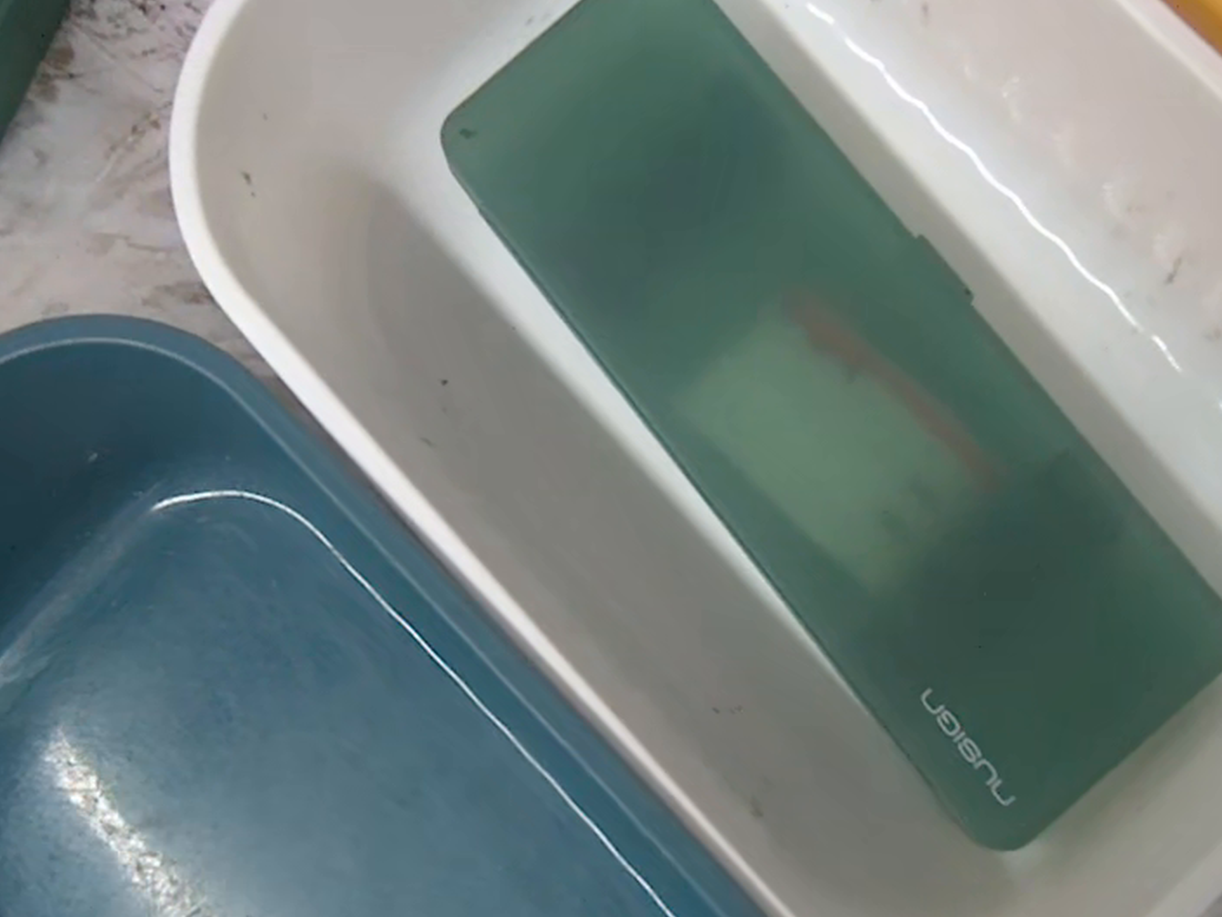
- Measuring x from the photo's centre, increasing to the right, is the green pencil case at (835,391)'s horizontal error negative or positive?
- positive
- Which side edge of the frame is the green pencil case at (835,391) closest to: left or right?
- right
